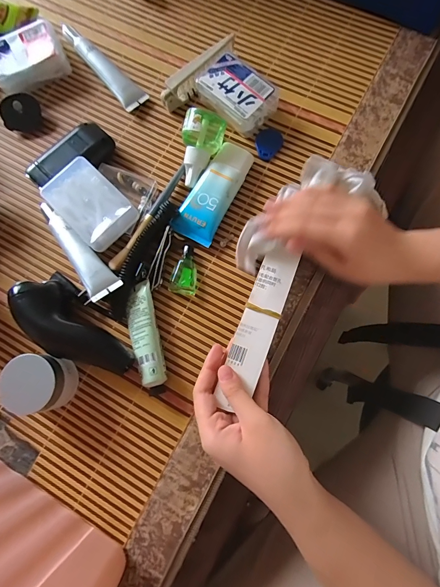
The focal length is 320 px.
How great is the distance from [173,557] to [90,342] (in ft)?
0.676

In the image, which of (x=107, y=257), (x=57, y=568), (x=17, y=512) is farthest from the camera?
(x=107, y=257)

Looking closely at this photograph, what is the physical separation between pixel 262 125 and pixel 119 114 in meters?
0.172

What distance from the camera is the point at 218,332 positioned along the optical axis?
1.090 ft

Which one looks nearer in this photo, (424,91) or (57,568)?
(57,568)

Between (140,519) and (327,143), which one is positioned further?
(327,143)

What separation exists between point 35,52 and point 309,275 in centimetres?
41.3

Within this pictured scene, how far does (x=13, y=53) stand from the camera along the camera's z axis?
382mm

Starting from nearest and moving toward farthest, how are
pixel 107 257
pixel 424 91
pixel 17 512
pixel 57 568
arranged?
pixel 57 568 → pixel 17 512 → pixel 107 257 → pixel 424 91

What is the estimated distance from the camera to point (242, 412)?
0.269m

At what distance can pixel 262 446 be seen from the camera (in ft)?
0.821

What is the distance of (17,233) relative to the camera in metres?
0.366

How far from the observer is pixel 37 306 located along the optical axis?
30.1cm

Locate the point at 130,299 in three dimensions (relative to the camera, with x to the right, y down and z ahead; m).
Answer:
(-0.092, 0.006, 0.331)

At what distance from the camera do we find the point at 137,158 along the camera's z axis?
1.251 feet

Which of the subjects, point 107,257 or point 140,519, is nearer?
point 140,519

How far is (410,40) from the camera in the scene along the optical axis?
0.367 metres

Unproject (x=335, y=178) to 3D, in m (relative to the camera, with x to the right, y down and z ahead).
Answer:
(0.117, -0.117, 0.328)

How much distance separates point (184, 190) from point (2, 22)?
31.2cm

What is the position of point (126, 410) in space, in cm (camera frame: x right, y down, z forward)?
(-9.3, 11.6, 32.0)

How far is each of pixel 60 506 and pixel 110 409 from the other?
0.095 m

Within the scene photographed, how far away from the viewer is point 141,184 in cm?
37.0

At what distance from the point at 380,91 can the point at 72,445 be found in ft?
1.639
